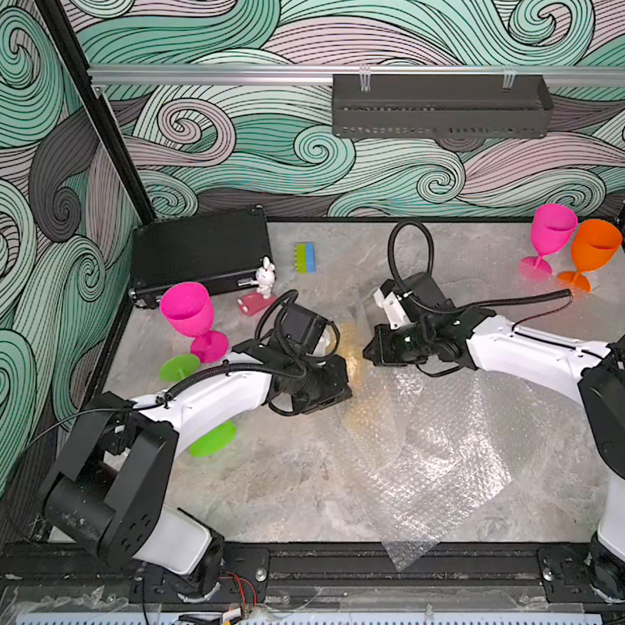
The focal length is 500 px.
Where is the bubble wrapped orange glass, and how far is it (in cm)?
(595, 244), 97.9 cm
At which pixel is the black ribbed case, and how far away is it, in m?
(224, 247), 1.197 m
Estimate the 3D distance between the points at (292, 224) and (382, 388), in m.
0.535
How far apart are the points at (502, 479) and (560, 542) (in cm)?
12.3
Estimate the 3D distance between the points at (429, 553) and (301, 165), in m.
0.818
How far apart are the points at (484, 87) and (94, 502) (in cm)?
89.6
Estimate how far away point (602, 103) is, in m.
1.034
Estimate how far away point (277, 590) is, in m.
0.743
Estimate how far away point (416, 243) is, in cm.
119.8
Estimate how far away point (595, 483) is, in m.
0.841
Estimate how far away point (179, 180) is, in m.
1.198
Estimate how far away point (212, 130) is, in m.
1.092
